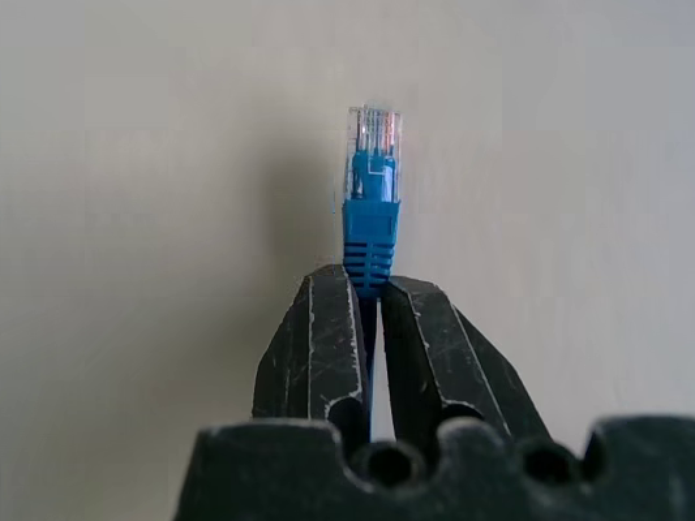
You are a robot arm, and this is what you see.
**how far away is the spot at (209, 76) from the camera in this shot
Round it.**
12 cm

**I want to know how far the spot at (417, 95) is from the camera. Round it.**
12 cm

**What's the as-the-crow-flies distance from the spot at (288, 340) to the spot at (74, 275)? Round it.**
6 cm

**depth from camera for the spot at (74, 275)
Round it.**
11 cm

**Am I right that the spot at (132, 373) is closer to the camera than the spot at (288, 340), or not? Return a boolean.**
False

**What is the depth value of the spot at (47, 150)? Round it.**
11 cm

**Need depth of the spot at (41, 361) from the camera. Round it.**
10 cm

